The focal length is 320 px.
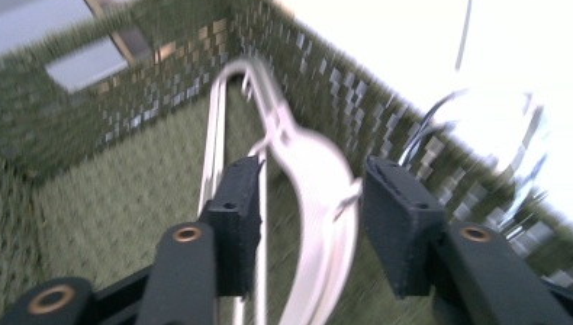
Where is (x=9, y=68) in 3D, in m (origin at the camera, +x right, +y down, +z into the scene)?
(-0.212, -0.072, 0.236)

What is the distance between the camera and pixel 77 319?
0.050 m

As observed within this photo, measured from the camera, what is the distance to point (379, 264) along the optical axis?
22.7 centimetres

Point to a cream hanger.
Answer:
[321,180]

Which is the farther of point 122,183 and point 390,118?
point 122,183

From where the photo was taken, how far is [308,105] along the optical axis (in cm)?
25.6

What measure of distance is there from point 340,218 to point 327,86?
0.095m

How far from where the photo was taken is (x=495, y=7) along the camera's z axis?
1.216 ft

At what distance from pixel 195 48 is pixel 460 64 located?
27.1cm

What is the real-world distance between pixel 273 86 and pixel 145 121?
0.497 ft

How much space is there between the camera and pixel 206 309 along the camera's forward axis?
1.95 inches

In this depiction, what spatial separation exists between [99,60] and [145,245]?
1.268 meters

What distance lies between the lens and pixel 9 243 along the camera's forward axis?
0.754 ft

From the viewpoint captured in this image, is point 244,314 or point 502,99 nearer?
point 244,314

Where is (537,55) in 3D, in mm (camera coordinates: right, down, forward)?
(252, -107, 319)

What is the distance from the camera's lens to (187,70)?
0.319 meters

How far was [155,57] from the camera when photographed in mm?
292

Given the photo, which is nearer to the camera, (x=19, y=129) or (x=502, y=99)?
(x=19, y=129)
